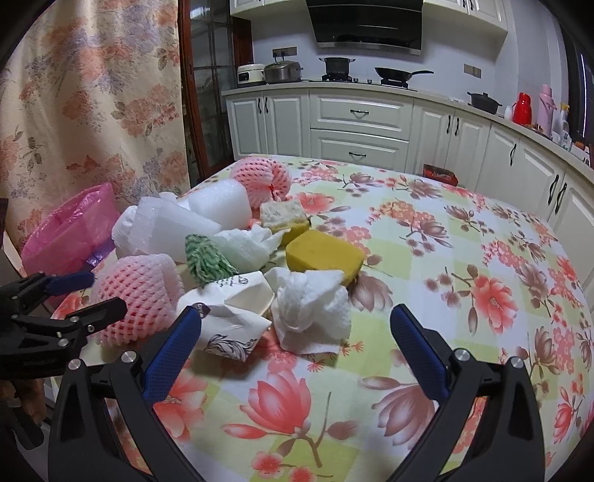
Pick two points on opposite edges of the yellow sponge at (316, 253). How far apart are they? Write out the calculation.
True span: about 7.2 cm
Edge pixels: (287, 245), (361, 266)
Apparent span = sqrt((361 - 287)^2 + (266 - 245)^2) = 77 px
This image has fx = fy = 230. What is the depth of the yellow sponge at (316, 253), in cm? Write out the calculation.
Distance from the camera = focal length * true span / apparent span = 230 * 7.2 / 77 = 21.5 cm
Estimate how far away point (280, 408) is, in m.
0.133
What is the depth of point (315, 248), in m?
0.214
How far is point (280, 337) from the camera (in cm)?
16.9
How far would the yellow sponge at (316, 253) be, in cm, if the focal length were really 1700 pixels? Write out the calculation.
Distance from the camera = focal length * true span / apparent span = 1700 * 7.2 / 77 = 159.0 cm
